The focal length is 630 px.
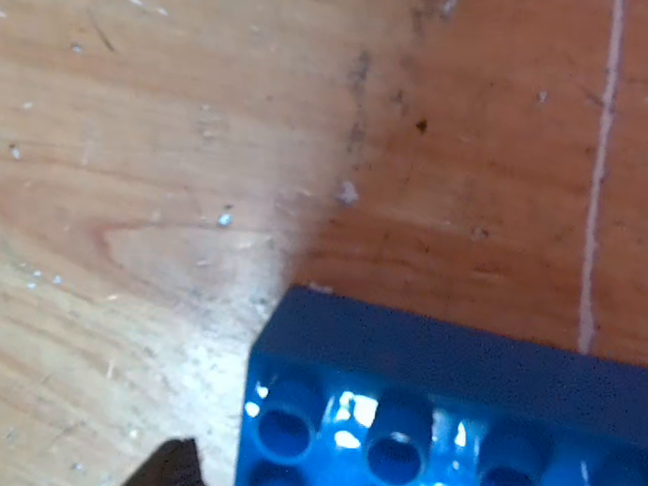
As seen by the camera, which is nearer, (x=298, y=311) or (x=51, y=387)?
(x=298, y=311)

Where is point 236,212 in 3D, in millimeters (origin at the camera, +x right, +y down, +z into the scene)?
(-14, -6, 115)

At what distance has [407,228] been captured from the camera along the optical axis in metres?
0.107

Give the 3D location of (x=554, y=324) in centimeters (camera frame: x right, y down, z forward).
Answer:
(3.9, 1.3, 10.6)

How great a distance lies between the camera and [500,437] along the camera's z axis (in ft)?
0.306

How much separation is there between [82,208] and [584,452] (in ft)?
0.301

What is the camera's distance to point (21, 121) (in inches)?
4.72

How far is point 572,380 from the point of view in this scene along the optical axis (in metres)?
0.100

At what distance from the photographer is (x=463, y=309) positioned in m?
0.110

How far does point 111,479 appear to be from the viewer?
0.144 m

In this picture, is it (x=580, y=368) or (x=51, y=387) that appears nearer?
(x=580, y=368)

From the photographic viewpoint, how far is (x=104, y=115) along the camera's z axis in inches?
4.53

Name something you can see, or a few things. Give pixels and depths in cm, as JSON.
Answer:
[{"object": "blue brick", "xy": [454, 478], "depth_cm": 9.8}]

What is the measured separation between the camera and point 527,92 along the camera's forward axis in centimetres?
9.3

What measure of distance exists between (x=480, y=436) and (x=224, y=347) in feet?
0.168

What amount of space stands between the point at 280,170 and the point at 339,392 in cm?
3.5

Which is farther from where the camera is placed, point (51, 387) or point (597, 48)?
point (51, 387)
